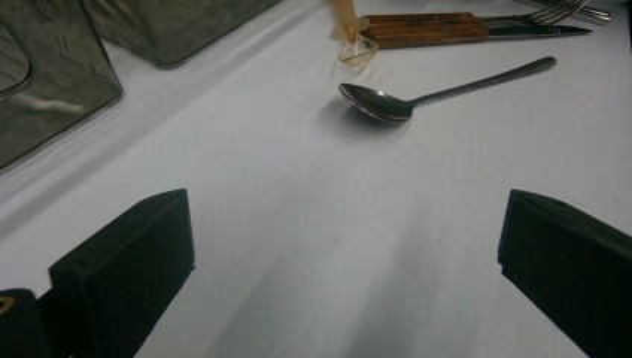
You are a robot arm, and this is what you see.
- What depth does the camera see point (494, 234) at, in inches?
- About 5.9 in
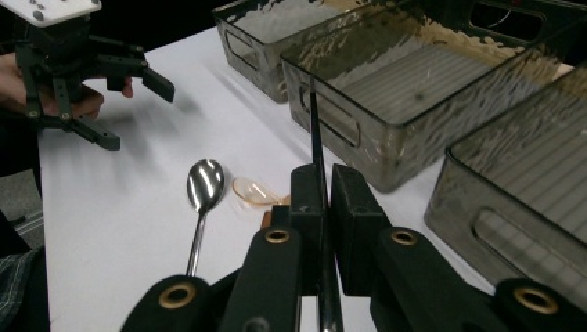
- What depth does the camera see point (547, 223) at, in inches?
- About 5.6 in
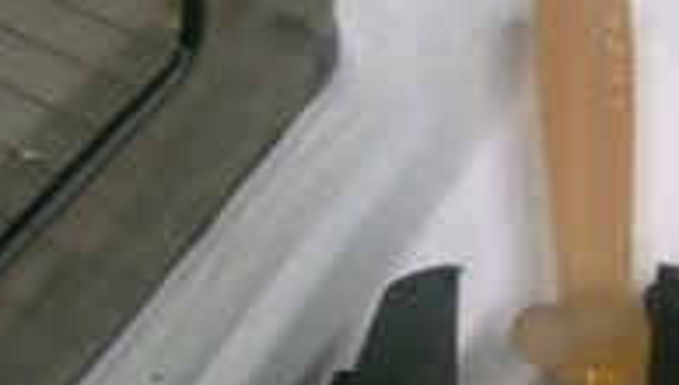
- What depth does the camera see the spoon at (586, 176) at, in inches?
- About 4.1 in
